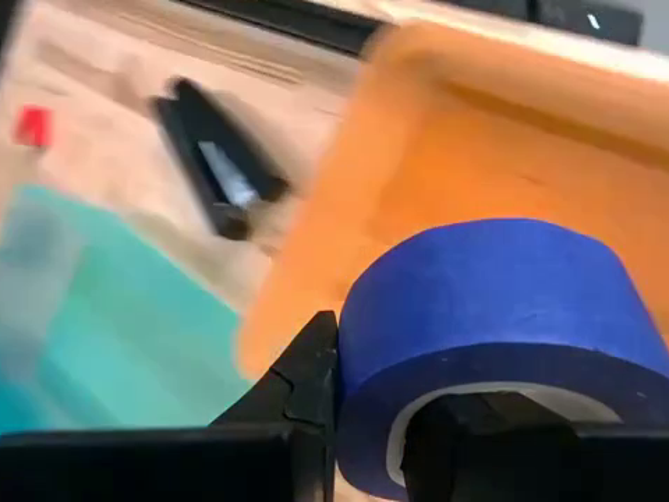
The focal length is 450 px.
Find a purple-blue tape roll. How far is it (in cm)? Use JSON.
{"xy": [495, 307], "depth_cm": 6.3}
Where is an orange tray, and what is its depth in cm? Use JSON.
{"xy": [495, 130], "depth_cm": 24.1}
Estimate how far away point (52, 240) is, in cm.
41.7
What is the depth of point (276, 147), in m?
0.31
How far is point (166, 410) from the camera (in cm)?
33.5
